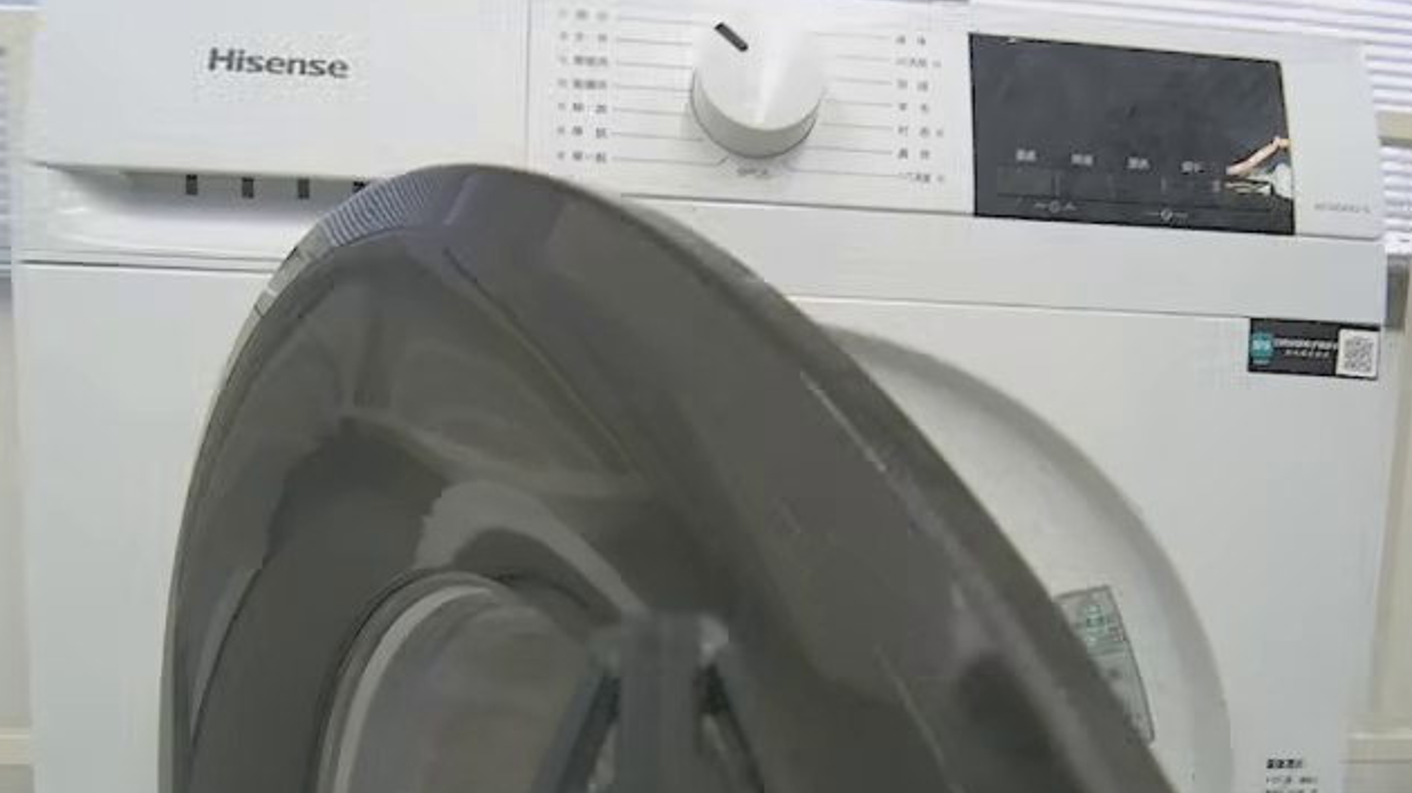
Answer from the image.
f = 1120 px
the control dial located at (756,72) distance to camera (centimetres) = 42.9
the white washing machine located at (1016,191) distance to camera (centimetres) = 45.8
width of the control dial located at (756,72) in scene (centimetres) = 5.0
